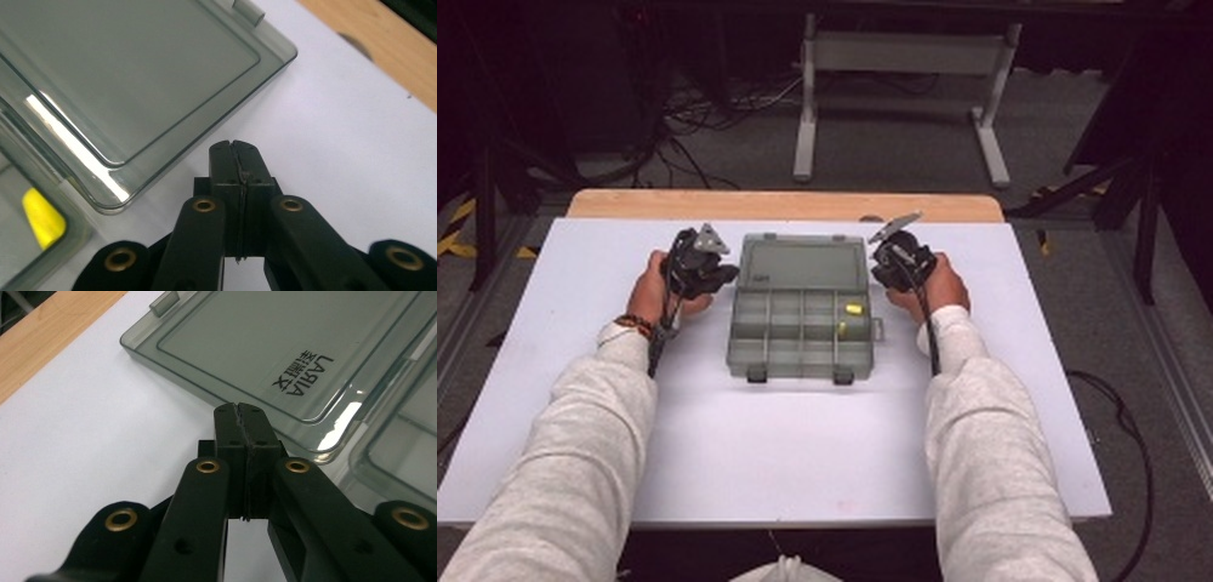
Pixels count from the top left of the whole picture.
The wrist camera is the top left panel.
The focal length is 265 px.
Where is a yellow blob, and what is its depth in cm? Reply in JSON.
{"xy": [45, 217], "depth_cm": 9.7}
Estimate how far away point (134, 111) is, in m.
0.127
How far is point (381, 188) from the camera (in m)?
0.144
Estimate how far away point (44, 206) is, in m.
0.098
